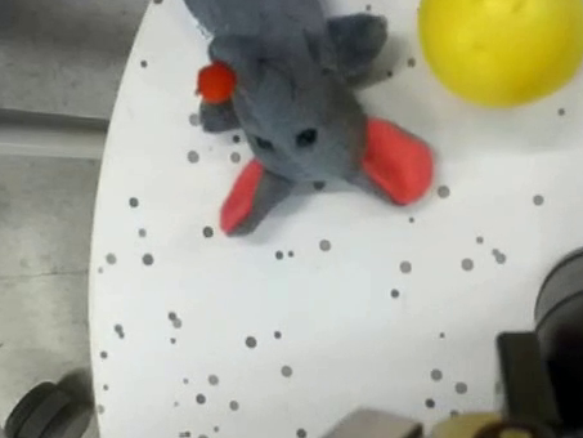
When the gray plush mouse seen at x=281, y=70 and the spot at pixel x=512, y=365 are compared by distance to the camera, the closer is the spot at pixel x=512, y=365.
